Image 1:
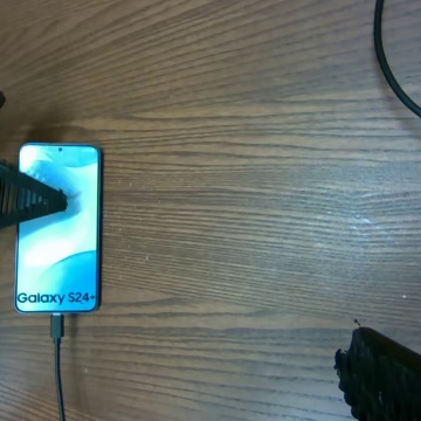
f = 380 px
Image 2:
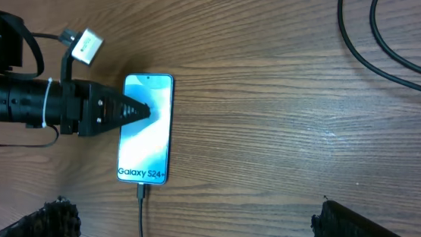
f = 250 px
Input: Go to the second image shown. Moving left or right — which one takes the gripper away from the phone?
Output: right
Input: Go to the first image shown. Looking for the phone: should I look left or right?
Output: left
